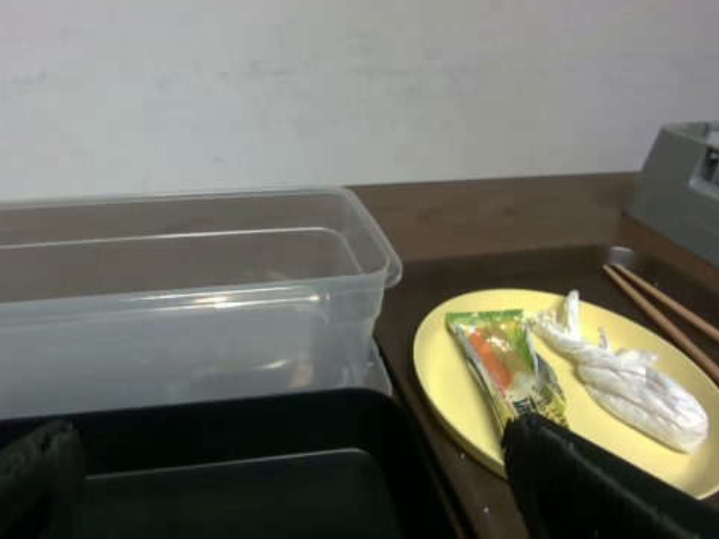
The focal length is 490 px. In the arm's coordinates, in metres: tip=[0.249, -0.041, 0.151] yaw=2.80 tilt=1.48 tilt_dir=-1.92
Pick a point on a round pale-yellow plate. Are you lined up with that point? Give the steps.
Round pale-yellow plate: pixel (697, 472)
Spot straight below the gripper: below the picture
Error right in the picture ≈ 0.229 m
Error up in the picture ≈ 0.103 m
Picture right, in the arm's axes = (cos(yaw), sin(yaw)) = (cos(2.80), sin(2.80)) = (-0.942, 0.335)
Picture up, in the arm's axes = (-sin(yaw), cos(yaw)) = (-0.335, -0.942)
Move = error right × picture right + error up × picture up = 0.229 × (-0.942, 0.335) + 0.103 × (-0.335, -0.942) = (-0.250, -0.020) m
Target = tip + move = (0.249, -0.041) + (-0.250, -0.020) = (-0.001, -0.061) m
Distance to move = √((-0.250)² + (-0.020)²) = 0.251 m
Lined up (within 0.02 m)? 0.251 ≥ 0.02, so no
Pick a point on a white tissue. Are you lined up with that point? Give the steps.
White tissue: pixel (640, 396)
Spot straight below the gripper: below the picture
Error right in the picture ≈ 0.216 m
Error up in the picture ≈ 0.142 m
Picture right, in the arm's axes = (cos(yaw), sin(yaw)) = (cos(2.80), sin(2.80)) = (-0.942, 0.335)
Picture up, in the arm's axes = (-sin(yaw), cos(yaw)) = (-0.335, -0.942)
Move = error right × picture right + error up × picture up = 0.216 × (-0.942, 0.335) + 0.142 × (-0.335, -0.942) = (-0.251, -0.061) m
Target = tip + move = (0.249, -0.041) + (-0.251, -0.061) = (-0.002, -0.102) m
Distance to move = √((-0.251)² + (-0.061)²) = 0.258 m
Lined up (within 0.02 m)? 0.258 ≥ 0.02, so no
